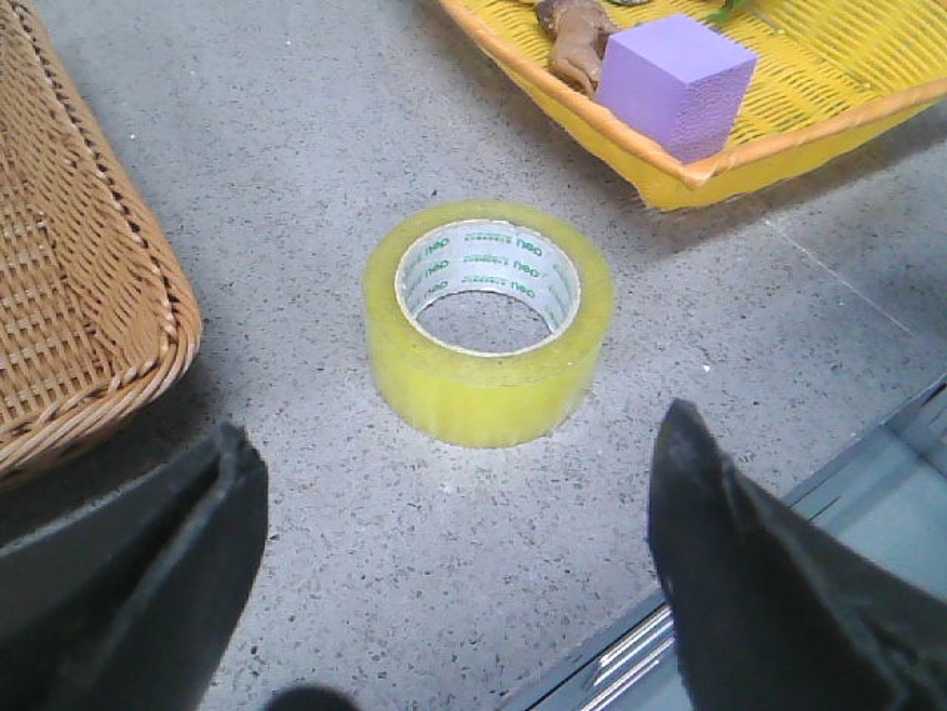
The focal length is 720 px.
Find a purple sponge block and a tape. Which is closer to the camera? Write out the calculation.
Purple sponge block: pixel (675, 80), depth ~ 38.0 cm
Tape: pixel (471, 399), depth ~ 29.1 cm
Comparison: 29.1 < 38.0
Answer: tape
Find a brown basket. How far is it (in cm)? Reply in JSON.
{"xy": [99, 317], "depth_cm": 32.5}
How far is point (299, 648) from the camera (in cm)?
26.3
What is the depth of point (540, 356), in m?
0.294
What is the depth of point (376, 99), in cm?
48.5
